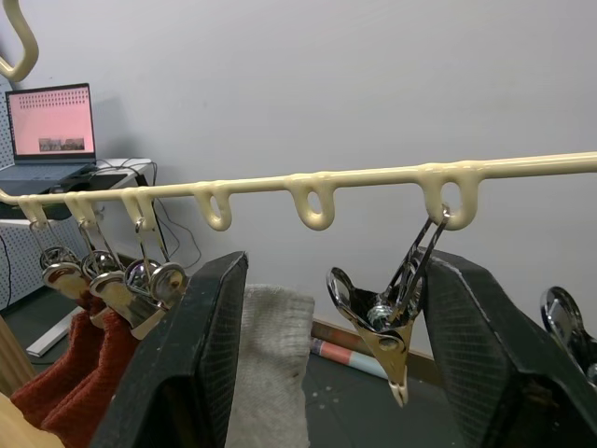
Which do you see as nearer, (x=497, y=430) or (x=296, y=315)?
(x=497, y=430)

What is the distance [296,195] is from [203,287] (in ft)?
0.135

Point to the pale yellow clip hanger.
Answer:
[374,174]

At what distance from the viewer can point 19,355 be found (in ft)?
1.503

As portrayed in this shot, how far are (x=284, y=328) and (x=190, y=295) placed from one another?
0.061 meters

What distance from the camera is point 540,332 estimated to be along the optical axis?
0.065 metres

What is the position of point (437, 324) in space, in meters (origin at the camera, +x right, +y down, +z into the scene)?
(0.033, 0.024, 0.088)

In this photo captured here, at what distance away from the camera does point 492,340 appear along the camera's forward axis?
0.064 metres

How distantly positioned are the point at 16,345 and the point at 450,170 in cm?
57.6

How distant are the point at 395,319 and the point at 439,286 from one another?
22mm

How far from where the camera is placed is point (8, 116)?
1.096 m

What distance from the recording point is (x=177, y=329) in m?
0.066

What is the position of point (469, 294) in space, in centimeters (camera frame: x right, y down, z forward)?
(3.4, 1.4, 7.3)

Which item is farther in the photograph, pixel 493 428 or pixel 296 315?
pixel 296 315

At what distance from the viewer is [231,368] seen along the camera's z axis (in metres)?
0.079

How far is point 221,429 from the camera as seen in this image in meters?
0.070

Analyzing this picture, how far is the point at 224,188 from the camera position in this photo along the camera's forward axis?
11.4 cm

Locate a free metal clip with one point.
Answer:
[381, 322]
